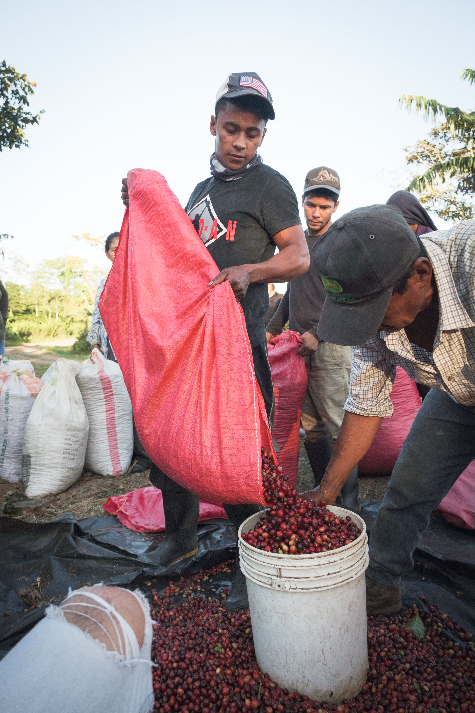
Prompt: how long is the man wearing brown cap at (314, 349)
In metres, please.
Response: Roughly 1.438 m.

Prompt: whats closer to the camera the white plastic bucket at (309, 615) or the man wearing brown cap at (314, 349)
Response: The white plastic bucket.

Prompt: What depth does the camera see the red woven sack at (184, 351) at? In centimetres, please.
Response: Roughly 133.1 cm.

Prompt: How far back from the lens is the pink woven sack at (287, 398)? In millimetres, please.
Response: Roughly 2292 mm.

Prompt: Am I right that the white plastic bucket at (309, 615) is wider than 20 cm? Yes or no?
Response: Yes.

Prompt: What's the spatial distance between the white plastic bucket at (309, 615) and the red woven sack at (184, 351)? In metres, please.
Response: Roughly 0.651 m.

